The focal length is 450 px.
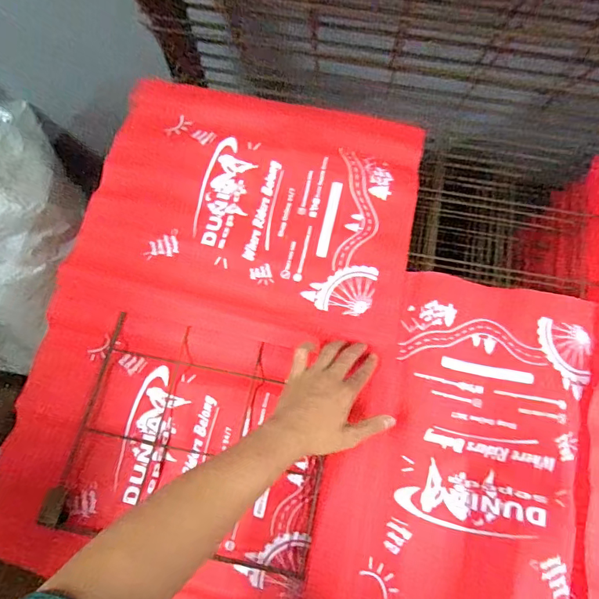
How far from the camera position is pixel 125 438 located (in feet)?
1.844

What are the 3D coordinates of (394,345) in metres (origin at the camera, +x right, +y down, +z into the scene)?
(0.120, 0.059, 0.568)

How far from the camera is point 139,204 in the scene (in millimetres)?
614

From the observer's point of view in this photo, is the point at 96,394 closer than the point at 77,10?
Yes

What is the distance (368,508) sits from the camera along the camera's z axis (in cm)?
51.3

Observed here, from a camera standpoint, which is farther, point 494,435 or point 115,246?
point 115,246

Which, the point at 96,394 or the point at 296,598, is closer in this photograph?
the point at 296,598

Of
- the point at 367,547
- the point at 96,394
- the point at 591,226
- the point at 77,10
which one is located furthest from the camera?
the point at 77,10

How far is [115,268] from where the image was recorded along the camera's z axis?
0.599 meters

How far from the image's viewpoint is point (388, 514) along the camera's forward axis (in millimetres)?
507

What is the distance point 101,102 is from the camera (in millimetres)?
1076

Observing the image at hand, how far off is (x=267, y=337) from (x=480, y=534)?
334mm

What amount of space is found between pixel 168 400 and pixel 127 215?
10.01 inches

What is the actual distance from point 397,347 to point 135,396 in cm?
34.0

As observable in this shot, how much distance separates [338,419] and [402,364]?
0.437 ft

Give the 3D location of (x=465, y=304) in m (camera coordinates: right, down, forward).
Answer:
(0.217, 0.006, 0.584)

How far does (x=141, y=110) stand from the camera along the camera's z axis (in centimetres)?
64.5

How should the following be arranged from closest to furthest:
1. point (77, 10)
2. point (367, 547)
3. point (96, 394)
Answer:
point (367, 547), point (96, 394), point (77, 10)

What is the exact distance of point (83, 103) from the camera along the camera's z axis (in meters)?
1.062

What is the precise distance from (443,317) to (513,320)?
93mm

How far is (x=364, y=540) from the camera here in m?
0.502

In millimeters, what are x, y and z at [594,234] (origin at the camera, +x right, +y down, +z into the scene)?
(407, -90, 617)

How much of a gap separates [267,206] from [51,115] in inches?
29.21
